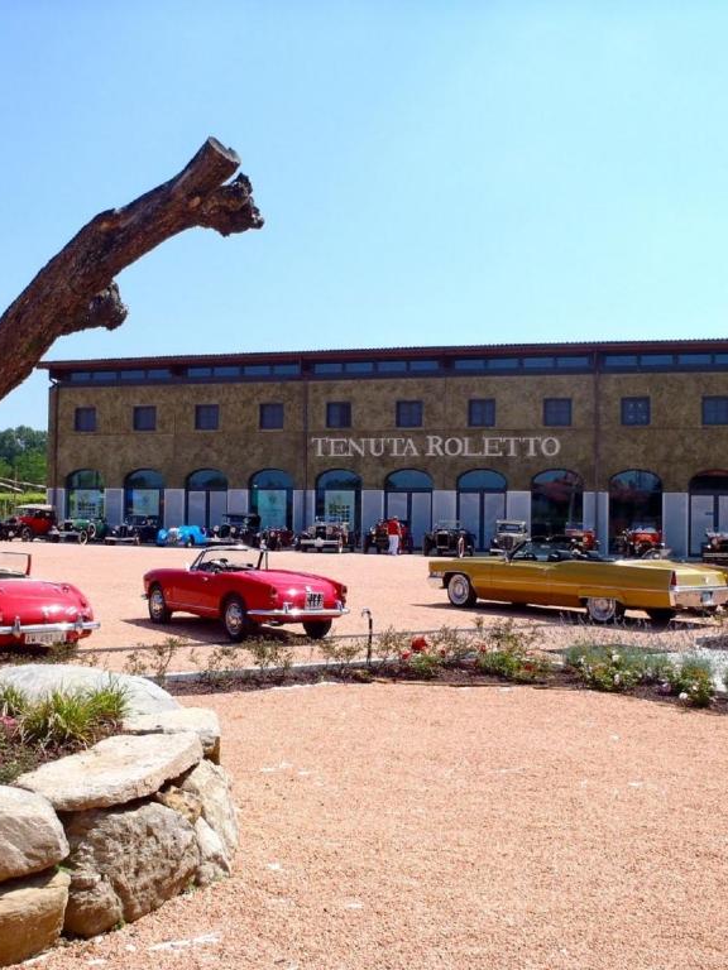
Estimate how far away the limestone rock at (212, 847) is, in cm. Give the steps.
Endpoints: (199, 817), (204, 886)
Actual size ≈ 29.8 cm
Apparent size = sqrt((204 - 199)^2 + (886 - 817)^2) = 69 px
Focal length ≈ 1040 px
Distance = focal length * actual size / apparent size = 1040 * 29.8 / 69 = 449.2 cm
